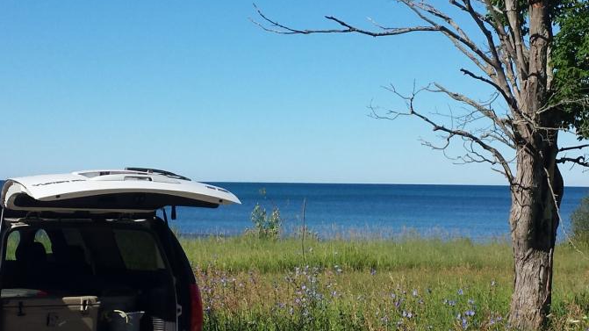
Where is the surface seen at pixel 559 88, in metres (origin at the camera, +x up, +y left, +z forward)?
(0.90, -3.07, 10.80)

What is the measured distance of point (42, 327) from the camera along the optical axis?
7.22m

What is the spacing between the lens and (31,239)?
7.56m

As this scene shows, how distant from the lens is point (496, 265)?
23679 millimetres

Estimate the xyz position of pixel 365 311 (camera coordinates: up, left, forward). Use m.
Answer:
(-1.41, -0.69, 9.12)

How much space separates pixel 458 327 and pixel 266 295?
3.52m

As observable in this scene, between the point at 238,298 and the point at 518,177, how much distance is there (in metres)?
3.52

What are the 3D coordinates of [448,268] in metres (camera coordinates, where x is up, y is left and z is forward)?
(-2.52, -3.80, 23.14)

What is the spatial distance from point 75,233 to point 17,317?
1.27 meters

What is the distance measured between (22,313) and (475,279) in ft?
40.3

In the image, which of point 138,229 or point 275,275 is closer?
point 138,229

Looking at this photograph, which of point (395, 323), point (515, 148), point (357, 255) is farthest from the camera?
point (357, 255)

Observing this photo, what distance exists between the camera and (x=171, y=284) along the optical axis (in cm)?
751

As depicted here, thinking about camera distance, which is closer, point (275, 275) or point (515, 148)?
point (515, 148)

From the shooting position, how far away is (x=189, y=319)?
7.40 m

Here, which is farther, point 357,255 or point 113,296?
point 357,255

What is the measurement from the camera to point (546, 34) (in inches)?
432

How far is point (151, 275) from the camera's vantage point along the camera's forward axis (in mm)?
7745

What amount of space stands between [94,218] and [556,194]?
576 cm

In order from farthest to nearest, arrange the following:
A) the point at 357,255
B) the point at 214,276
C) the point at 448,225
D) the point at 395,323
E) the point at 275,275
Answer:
the point at 448,225, the point at 357,255, the point at 275,275, the point at 214,276, the point at 395,323

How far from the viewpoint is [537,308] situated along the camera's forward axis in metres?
10.7

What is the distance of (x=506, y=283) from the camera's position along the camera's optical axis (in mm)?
16951

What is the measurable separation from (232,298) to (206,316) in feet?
3.53
